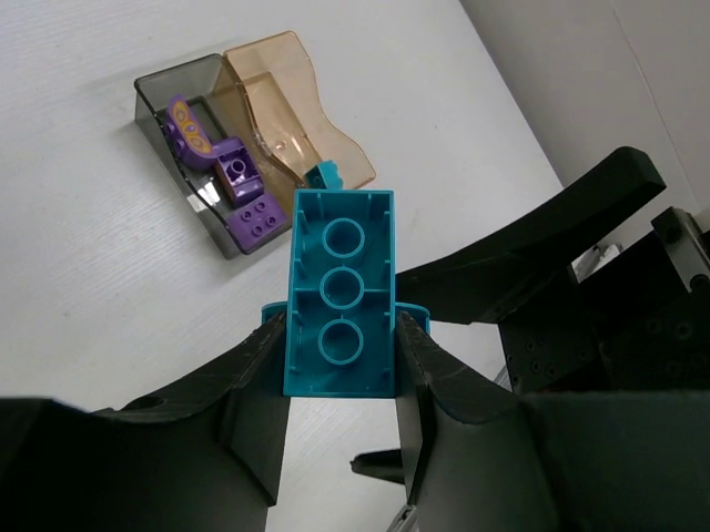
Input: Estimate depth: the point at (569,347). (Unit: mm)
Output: Approx. 175 mm.
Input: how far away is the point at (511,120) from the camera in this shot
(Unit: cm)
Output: Approx. 66.0 cm.
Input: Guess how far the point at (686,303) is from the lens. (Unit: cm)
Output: Approx. 13.6 cm.
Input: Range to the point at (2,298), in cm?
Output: Approx. 32.2 cm.
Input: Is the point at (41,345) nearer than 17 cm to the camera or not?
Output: No.
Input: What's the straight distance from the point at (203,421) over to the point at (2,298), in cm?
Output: Approx. 35.5 cm.
